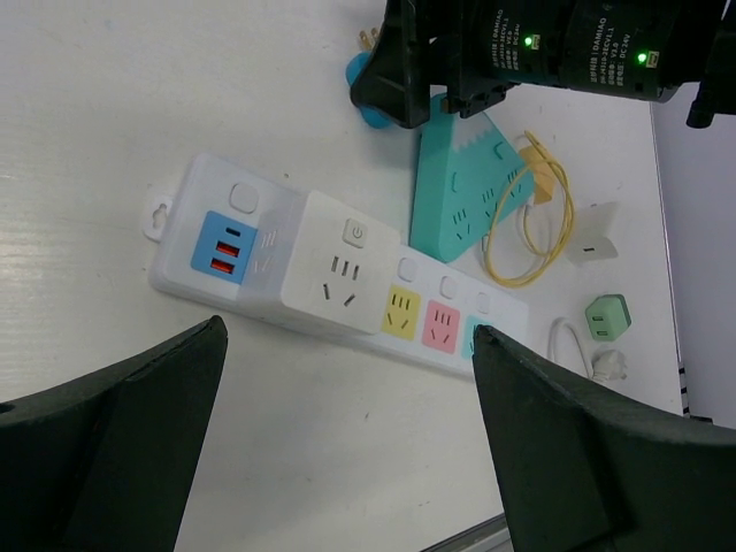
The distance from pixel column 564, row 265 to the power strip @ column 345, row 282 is 35.2cm.
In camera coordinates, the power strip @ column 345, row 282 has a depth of 22.1cm.
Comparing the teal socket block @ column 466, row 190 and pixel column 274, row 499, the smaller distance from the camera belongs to pixel column 274, row 499.
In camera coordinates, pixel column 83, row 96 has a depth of 24.1cm.
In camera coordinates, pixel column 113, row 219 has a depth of 24.4cm.
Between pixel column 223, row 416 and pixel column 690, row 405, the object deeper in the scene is pixel column 690, row 405.
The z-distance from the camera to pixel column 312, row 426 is 30.1cm.
